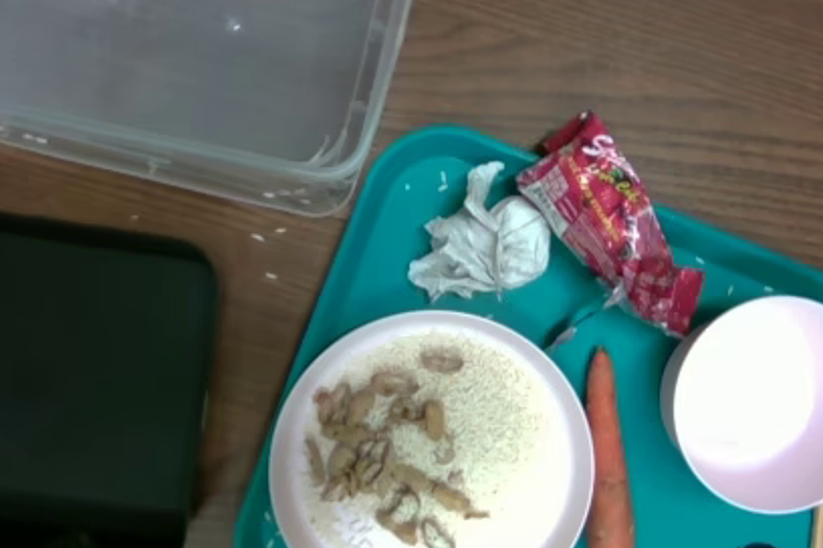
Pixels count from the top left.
Is the wrapper to the left or right of the tissue in the image?
Answer: right
To reach the tub located at (136, 75), does the tissue need to go left or right, judging by the image?
Answer: left
To get the tissue onto the tub located at (136, 75), is the required image direction down or up?
Answer: up
In this photo, which way must the tub located at (136, 75) travel vertically to reach the wrapper: up or down?
Answer: down
